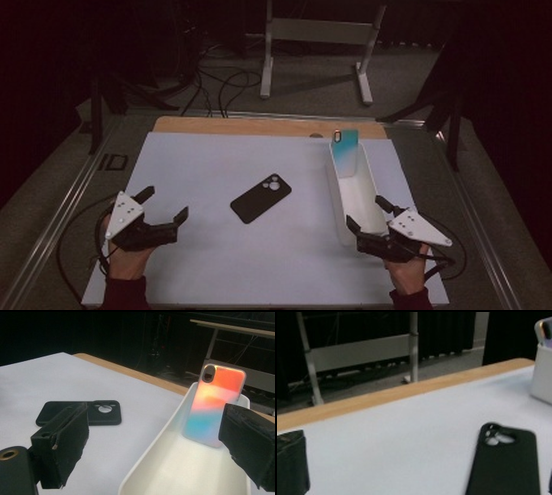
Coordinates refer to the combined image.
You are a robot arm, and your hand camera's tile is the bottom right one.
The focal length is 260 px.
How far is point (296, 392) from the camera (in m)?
2.019
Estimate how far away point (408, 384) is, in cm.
59.5
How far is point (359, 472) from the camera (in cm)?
32.3
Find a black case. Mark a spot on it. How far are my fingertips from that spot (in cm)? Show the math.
Where the fingertips would meet: pixel (427, 450), depth ≈ 11.4 cm
Black case: pixel (503, 472), depth ≈ 30.6 cm
Ahead = object depth - fingertip depth = 30.6 - 11.4 = 19.2 cm
Right of the fingertips ≈ 10.7 cm
Down from the fingertips ≈ 3.8 cm
Straight-line distance = √(ahead² + right² + down²) = √(19.2² + 10.7² + 3.8²) = 22.3 cm
